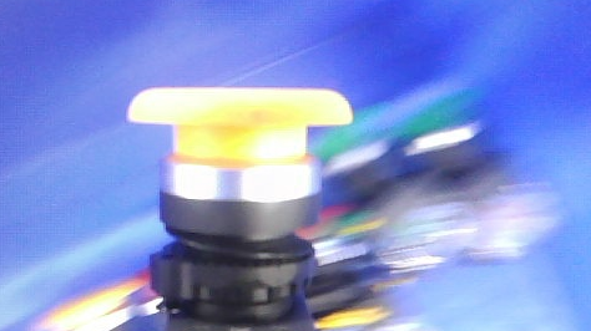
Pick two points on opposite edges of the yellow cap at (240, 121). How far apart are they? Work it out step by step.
Actual size ~ 1.2 cm
Edge pixels: (240, 87), (240, 166)
Apparent size = 166 - 87 = 79 px
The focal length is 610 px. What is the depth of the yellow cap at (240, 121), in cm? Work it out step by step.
Depth = focal length * actual size / apparent size = 610 * 1.2 / 79 = 9.3 cm
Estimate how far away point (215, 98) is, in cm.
9.1
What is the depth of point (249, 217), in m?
0.09
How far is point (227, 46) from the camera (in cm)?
26.2
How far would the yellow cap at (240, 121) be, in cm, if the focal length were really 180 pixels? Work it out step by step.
Depth = focal length * actual size / apparent size = 180 * 1.2 / 79 = 2.7 cm
